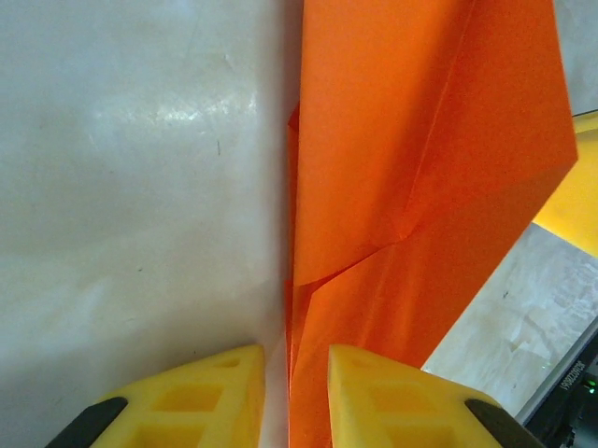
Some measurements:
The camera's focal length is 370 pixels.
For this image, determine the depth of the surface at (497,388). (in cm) 21.1 centimetres
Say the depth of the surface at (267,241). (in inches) 3.4 inches
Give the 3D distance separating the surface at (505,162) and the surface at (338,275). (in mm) 53 millimetres
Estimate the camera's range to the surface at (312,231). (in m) 0.091 metres
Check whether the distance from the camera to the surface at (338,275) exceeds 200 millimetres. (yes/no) no
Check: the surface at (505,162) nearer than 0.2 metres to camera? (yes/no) yes
